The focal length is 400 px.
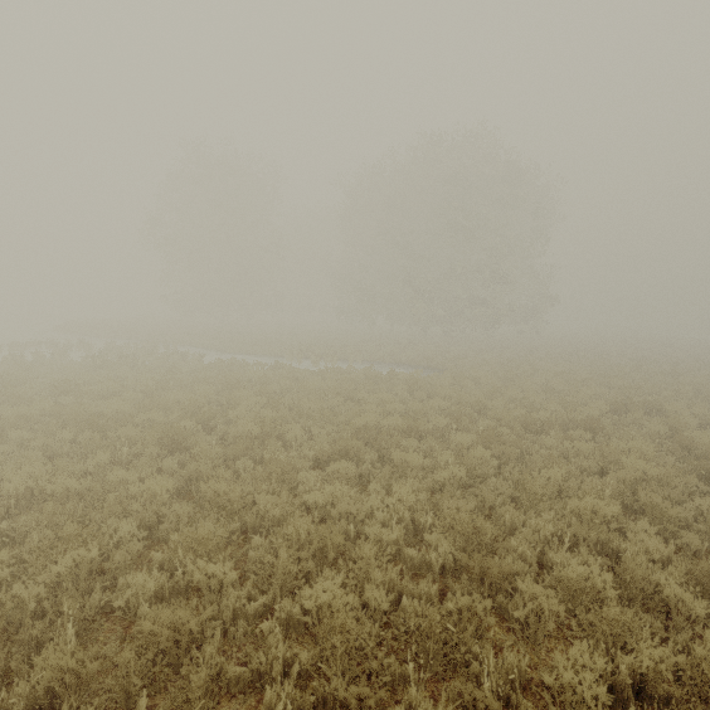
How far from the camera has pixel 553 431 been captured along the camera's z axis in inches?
385

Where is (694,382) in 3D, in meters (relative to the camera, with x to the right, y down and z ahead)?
(15.15, 1.19, 17.32)

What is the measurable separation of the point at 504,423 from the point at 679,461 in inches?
147

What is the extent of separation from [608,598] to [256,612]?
3683mm

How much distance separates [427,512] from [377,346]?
67.3 ft

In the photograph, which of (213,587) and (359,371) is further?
(359,371)

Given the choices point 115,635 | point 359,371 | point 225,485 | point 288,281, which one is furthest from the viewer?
point 288,281

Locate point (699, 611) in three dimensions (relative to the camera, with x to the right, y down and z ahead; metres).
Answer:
(3.49, 2.59, 3.96)

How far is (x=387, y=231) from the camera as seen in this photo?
33583 mm

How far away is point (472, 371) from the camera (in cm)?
1745

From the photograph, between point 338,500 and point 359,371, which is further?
point 359,371

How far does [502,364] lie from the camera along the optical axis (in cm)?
2072

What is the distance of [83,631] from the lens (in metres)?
4.14

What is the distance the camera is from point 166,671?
357 cm

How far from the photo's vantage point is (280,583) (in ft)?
15.2

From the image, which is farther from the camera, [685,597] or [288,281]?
[288,281]

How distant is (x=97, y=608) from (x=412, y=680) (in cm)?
305

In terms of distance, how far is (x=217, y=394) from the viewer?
13344 millimetres

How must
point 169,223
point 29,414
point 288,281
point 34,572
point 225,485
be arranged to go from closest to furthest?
point 34,572
point 225,485
point 29,414
point 169,223
point 288,281

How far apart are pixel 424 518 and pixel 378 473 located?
1.62 meters

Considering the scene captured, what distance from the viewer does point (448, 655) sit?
3.63 meters
